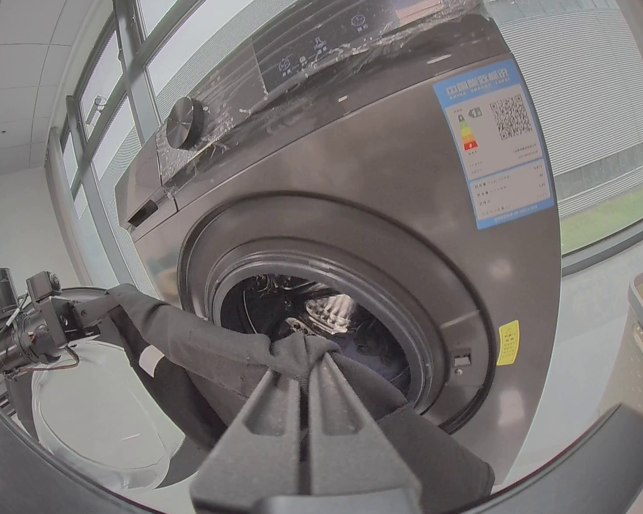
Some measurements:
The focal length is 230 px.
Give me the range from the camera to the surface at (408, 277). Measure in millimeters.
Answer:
198 millimeters
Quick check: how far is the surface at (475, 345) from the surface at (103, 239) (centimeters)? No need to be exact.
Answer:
282 centimeters
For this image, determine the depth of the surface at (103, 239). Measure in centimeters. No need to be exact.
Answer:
173 centimeters
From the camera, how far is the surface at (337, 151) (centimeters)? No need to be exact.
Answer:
17 centimeters
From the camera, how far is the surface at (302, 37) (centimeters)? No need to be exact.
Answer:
13 centimeters
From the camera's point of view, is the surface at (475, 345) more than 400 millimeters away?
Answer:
No
